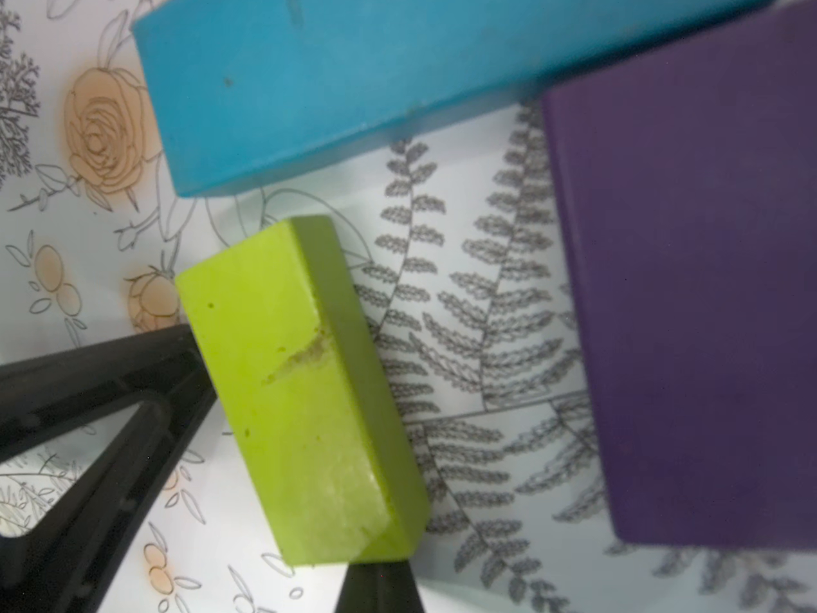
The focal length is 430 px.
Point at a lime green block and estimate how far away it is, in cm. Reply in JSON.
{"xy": [269, 297], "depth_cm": 7.4}
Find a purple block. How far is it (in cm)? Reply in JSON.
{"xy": [702, 144], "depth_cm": 4.9}
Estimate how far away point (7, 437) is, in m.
0.076
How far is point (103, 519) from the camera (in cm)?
8.4
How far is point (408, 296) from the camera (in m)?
0.082
